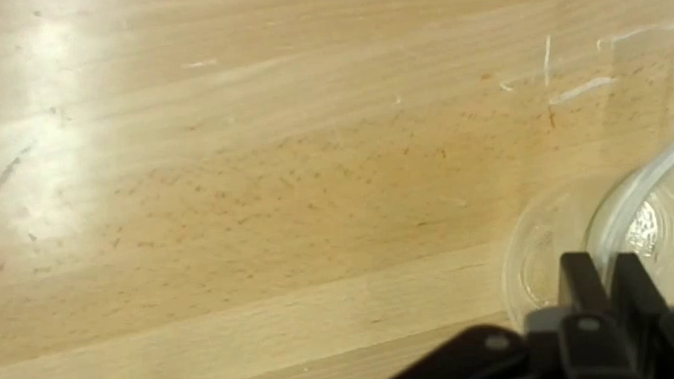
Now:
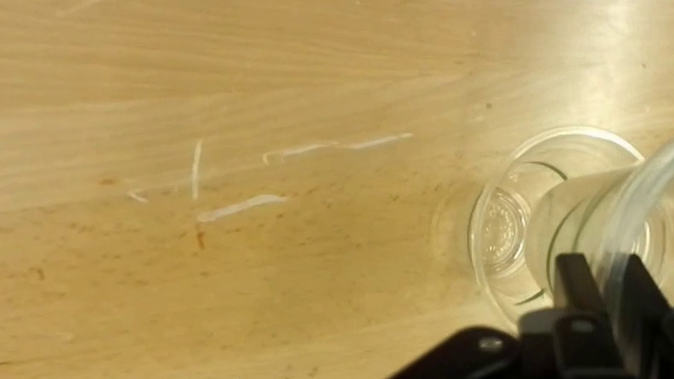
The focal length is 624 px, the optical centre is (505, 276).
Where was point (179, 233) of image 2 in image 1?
[537, 115]
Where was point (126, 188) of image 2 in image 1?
[498, 80]
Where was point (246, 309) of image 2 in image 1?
[588, 177]
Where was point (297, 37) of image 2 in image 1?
out of view
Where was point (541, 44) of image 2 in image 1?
out of view
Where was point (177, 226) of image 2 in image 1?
[535, 109]
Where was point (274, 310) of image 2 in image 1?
[610, 178]
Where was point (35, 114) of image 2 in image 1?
[435, 27]
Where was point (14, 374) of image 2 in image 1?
[429, 232]
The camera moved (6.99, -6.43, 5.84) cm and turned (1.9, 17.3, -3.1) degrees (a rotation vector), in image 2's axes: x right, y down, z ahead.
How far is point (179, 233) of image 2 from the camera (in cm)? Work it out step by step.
In image 1: (537, 115)
Lens distortion: small
With the camera's turn undone = (537, 115) rotated by (-1.9, -17.3, 3.1) degrees = (354, 130)
Shift in x = 354 - 179 = 175 px
Pixels from centre = 354 - 505 = -151 px
Depth = (focal length * move right - pixels from centre * move ahead) / shift = (624 * 6.99 - (-151) * 5.84) / 175 = (4361.76 - (-881.84)) / 175 = 5243.6 / 175 = 30.0 cm
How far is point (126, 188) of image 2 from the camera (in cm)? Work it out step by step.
In image 1: (498, 80)
Lens distortion: small
With the camera's turn undone = (498, 80) rotated by (-1.9, -17.3, 3.1) degrees = (315, 88)
Shift in x = 315 - 126 = 189 px
Pixels from centre = 315 - 505 = -190 px
Depth = (focal length * move right - pixels from centre * move ahead) / shift = (624 * 6.99 - (-190) * 5.84) / 189 = (4361.76 - (-1109.6)) / 189 = 5471.36 / 189 = 28.9 cm
